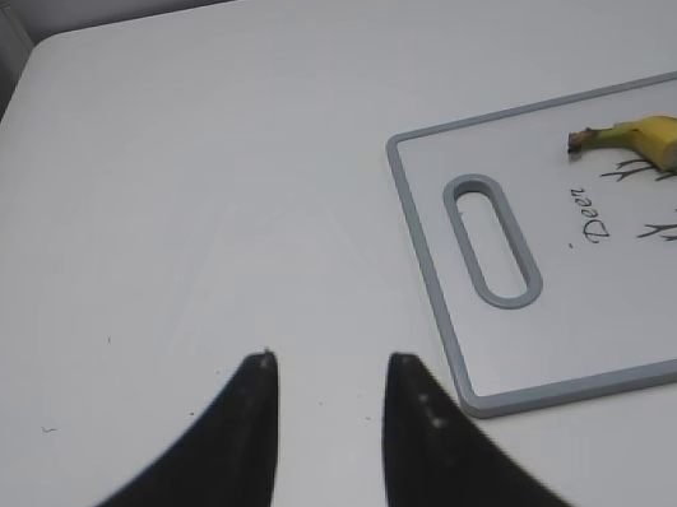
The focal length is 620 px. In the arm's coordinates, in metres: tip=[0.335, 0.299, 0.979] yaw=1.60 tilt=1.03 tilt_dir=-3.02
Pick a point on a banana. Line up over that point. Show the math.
Banana: at (675, 144)
Spot straight below the gripper: below the image
Gap right in the image ~ 0.193 m
Gap up in the image ~ 0.244 m
Image right, in the arm's axes = (cos(yaw), sin(yaw)) = (cos(1.60), sin(1.60)) = (-0.029, 1.000)
Image up, in the arm's axes = (-sin(yaw), cos(yaw)) = (-1.000, -0.029)
Move = gap right * image right + gap up * image up = 0.193 * (-0.029, 1.000) + 0.244 * (-1.000, -0.029) = (-0.250, 0.186) m
Target = tip + move = (0.335, 0.299) + (-0.250, 0.186) = (0.085, 0.485) m
Distance to move = sqrt((-0.250)**2 + 0.186**2) = 0.312 m
Lined up to begin with (within 0.02 m)? 0.312 >= 0.02, so no
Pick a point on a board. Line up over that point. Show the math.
Board: at (615, 307)
Spot straight below the gripper: below the image
Gap right in the image ~ 0.136 m
Gap up in the image ~ 0.146 m
Image right, in the arm's axes = (cos(yaw), sin(yaw)) = (cos(1.60), sin(1.60)) = (-0.029, 1.000)
Image up, in the arm's axes = (-sin(yaw), cos(yaw)) = (-1.000, -0.029)
Move = gap right * image right + gap up * image up = 0.136 * (-0.029, 1.000) + 0.146 * (-1.000, -0.029) = (-0.150, 0.132) m
Target = tip + move = (0.335, 0.299) + (-0.150, 0.132) = (0.185, 0.431) m
Distance to move = sqrt((-0.150)**2 + 0.132**2) = 0.200 m
Lined up to begin with (within 0.02 m)? 0.200 >= 0.02, so no
